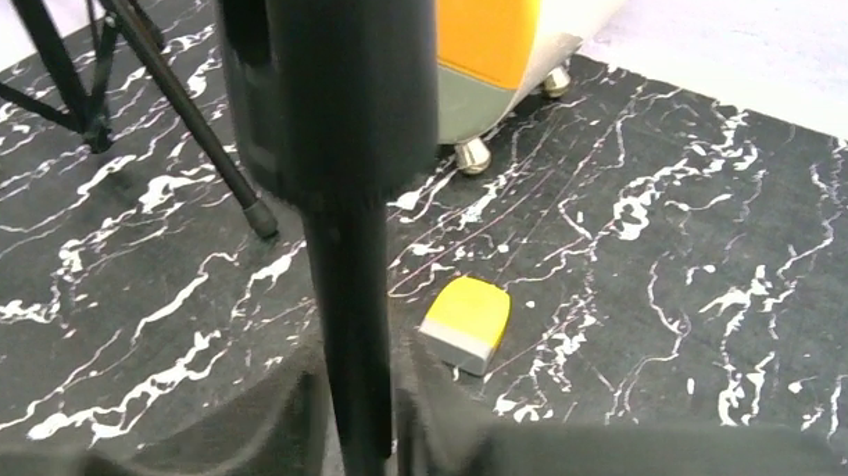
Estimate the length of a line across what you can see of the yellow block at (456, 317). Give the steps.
Physical size ≈ 4.6 cm
Edges: (431, 304), (501, 341)
Apparent size = √((501 − 431)² + (341 − 304)²) = 79 px
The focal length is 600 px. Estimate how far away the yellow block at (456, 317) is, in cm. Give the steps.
Distance from the camera = focal length × physical size ÷ apparent size = 600 × 4.6 ÷ 79 = 34.9 cm
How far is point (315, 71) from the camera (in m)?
0.074
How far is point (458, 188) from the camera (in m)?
0.451
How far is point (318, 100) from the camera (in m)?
0.076
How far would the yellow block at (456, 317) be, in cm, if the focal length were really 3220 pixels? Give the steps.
Distance from the camera = focal length × physical size ÷ apparent size = 3220 × 4.6 ÷ 79 = 187.5 cm
